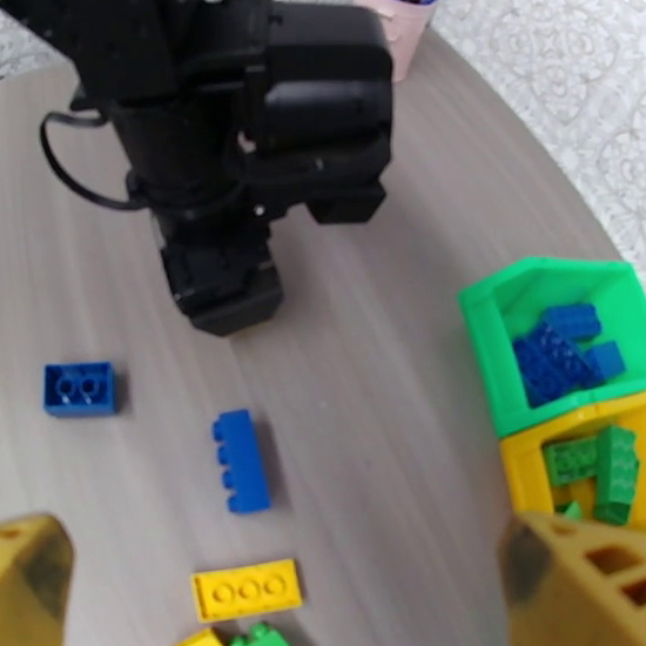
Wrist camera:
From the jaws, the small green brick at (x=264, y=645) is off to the left as seen in the photo.
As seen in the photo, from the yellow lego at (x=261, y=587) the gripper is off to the right.
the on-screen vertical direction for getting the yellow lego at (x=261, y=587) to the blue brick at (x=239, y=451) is up
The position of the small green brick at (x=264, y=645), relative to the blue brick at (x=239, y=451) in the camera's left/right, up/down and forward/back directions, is 1.6 cm to the right, 10.8 cm down and 5.6 cm back.
